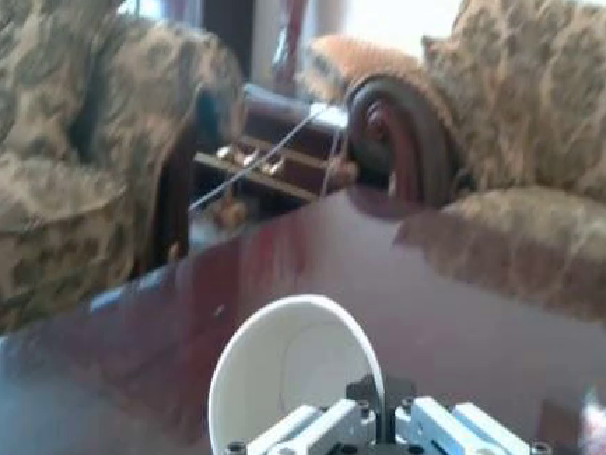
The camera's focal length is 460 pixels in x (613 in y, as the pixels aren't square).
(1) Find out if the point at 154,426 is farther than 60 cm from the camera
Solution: No.
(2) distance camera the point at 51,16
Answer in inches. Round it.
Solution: 38 in.
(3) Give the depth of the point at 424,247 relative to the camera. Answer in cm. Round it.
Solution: 65 cm.
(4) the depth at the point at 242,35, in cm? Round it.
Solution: 244 cm.
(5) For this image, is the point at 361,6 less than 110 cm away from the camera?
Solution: No.
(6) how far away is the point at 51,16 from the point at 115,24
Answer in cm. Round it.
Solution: 12 cm.
